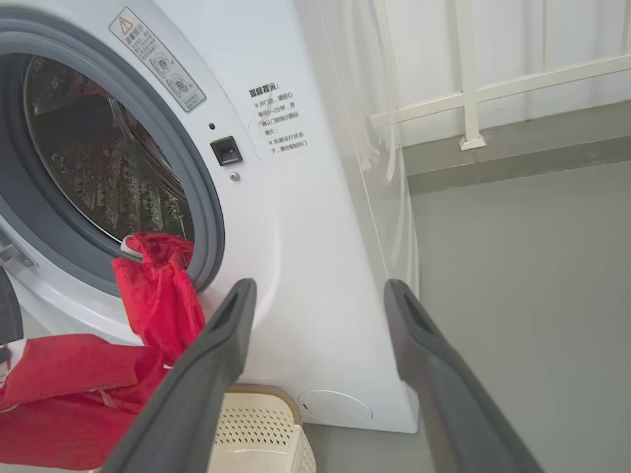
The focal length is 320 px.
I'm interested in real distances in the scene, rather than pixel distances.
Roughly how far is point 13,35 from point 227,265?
0.259 meters

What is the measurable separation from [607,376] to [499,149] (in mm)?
623

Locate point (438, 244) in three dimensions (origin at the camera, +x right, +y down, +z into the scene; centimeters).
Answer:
(28.4, 1.9, 74.5)

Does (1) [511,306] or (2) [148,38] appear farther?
(1) [511,306]

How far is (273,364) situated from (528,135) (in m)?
0.901

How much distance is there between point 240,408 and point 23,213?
0.384m

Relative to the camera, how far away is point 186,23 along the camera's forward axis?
188mm

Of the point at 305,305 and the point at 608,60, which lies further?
the point at 608,60

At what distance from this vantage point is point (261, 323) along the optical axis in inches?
13.70

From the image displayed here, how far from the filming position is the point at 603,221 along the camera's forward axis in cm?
63.9

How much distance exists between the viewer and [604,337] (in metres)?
0.461

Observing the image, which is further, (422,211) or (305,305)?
(422,211)

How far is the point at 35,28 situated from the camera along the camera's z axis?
0.227 metres

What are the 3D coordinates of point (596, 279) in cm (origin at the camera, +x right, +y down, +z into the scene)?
(48.2, 7.4, 54.3)

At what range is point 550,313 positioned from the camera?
521mm

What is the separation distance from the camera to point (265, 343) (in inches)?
14.52

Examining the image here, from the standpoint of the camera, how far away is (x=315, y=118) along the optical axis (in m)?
0.205

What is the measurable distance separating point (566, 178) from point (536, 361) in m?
0.546

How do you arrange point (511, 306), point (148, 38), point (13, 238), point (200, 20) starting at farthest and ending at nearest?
1. point (511, 306)
2. point (13, 238)
3. point (148, 38)
4. point (200, 20)

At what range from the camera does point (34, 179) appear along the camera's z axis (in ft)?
1.309

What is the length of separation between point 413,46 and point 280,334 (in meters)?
0.798

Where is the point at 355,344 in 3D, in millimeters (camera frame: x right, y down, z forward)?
(41, 112, 331)

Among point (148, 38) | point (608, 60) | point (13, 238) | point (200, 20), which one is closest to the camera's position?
point (200, 20)
